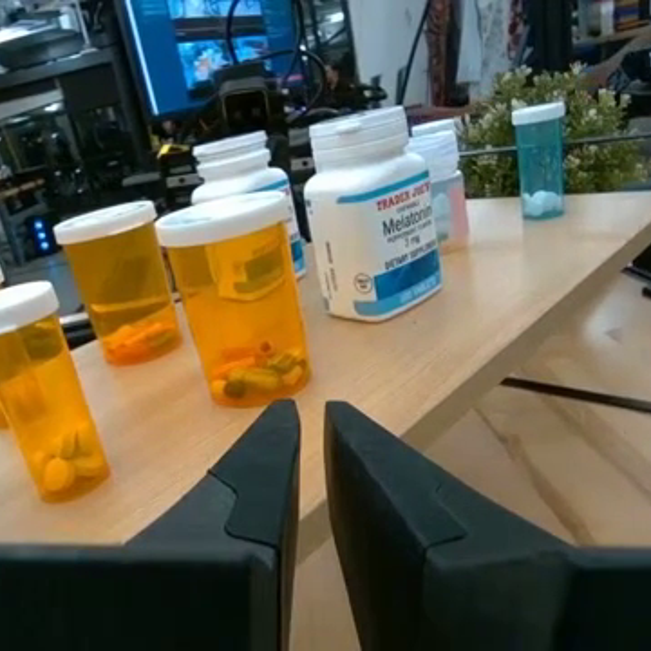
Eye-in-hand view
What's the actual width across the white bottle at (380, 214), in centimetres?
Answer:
Approximately 5.2 centimetres.
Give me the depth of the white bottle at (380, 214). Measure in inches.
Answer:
Approximately 9.5 inches.
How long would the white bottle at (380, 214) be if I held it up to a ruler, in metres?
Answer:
Approximately 0.085 metres.
